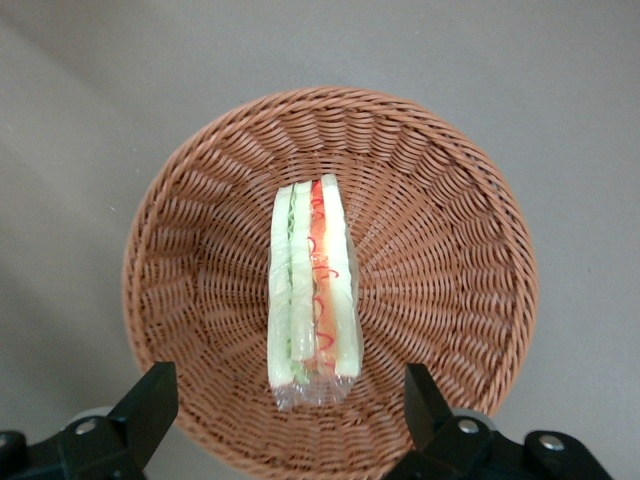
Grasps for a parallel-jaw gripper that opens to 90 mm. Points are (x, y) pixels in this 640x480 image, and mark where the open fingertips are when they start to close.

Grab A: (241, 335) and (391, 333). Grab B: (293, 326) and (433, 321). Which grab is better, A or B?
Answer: A

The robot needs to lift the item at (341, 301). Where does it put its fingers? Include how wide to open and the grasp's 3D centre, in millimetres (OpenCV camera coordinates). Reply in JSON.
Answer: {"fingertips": [[237, 303], [388, 291]], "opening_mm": 89, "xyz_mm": [-6, 31, 228]}

